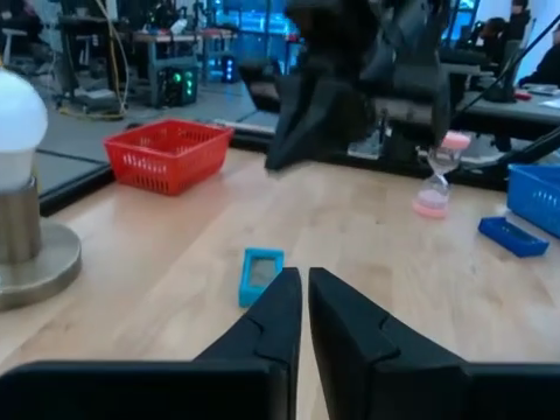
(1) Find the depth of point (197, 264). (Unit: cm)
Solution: 33.2 cm
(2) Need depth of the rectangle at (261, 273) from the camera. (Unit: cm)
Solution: 31.9 cm
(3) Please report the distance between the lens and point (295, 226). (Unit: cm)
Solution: 41.4 cm
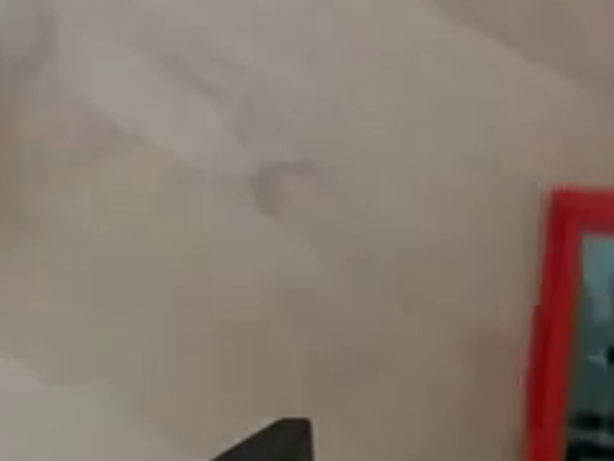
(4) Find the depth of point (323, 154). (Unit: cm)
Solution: 15.5 cm
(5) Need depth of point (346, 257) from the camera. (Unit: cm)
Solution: 15.4 cm
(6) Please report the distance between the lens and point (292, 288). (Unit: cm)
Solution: 15.6 cm
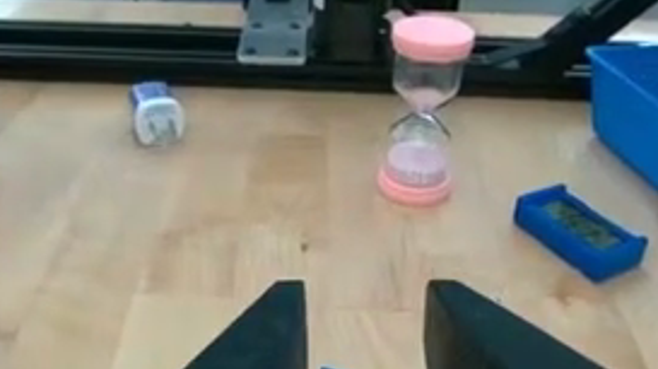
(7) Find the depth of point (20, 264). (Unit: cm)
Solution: 38.8 cm
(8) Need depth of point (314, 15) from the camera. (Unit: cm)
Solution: 57.8 cm
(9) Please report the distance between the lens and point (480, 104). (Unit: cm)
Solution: 56.1 cm
